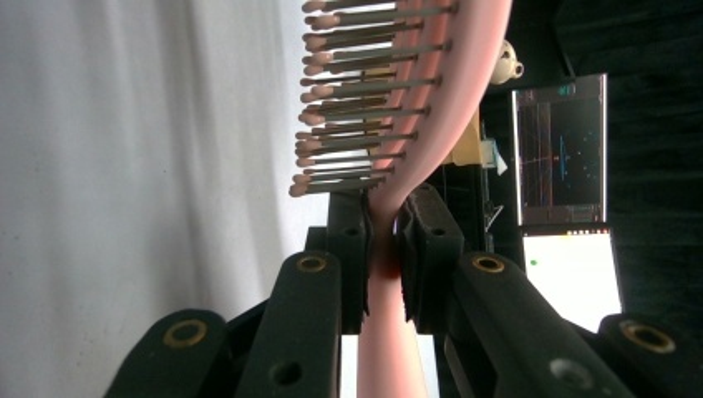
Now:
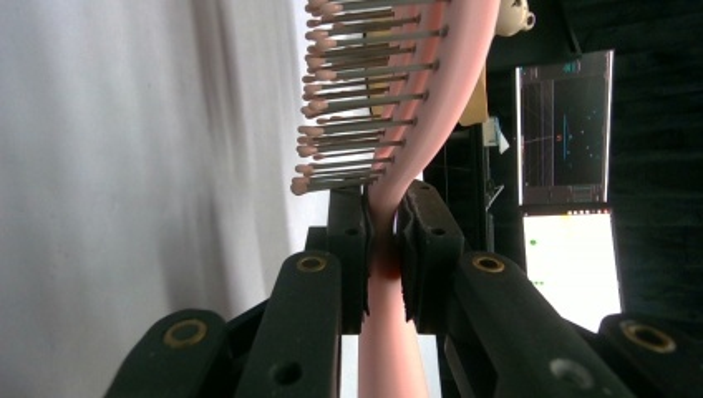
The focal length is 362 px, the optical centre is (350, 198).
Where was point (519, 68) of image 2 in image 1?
[515, 91]
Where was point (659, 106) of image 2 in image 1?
[653, 127]
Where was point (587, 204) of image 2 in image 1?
[586, 224]
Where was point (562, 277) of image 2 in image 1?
[564, 298]
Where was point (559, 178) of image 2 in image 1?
[557, 198]
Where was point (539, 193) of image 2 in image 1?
[538, 213]
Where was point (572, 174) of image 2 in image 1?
[571, 195]
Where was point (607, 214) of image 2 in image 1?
[607, 234]
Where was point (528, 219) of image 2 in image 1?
[527, 239]
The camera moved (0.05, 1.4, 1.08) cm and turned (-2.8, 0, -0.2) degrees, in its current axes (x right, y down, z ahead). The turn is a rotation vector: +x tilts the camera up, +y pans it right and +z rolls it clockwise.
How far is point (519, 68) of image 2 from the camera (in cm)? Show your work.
Match in image 1: (515, 91)
Lens distortion: small
Corrected for the turn = (515, 91) rotated by (2.8, 0, 0.2) degrees = (518, 72)
Parallax in y = 72 - 68 = 4 px, too small to triangulate
Depth ~ 156.5 cm
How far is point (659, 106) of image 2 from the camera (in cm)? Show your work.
Match in image 1: (653, 127)
Lens distortion: small
Corrected for the turn = (653, 127) rotated by (2.8, 0, 0.2) degrees = (657, 110)
Parallax in y = 110 - 106 = 4 px, too small to triangulate
Depth ~ 182.0 cm
